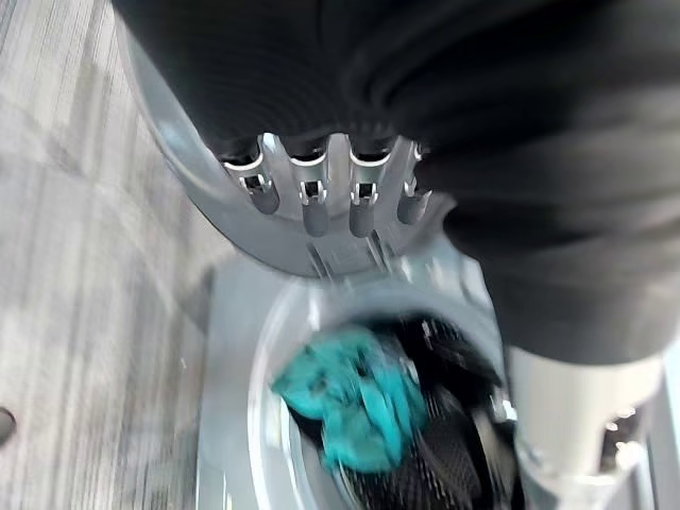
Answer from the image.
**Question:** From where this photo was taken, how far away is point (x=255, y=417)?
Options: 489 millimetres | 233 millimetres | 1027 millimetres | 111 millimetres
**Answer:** 489 millimetres

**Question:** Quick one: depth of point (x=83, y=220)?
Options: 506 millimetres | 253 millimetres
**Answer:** 506 millimetres

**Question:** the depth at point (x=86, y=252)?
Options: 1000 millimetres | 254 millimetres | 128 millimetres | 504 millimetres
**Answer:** 504 millimetres

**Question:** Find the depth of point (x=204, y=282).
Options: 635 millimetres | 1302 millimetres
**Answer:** 635 millimetres

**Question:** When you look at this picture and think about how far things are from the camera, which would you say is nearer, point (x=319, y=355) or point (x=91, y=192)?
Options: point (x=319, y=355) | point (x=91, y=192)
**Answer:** point (x=319, y=355)

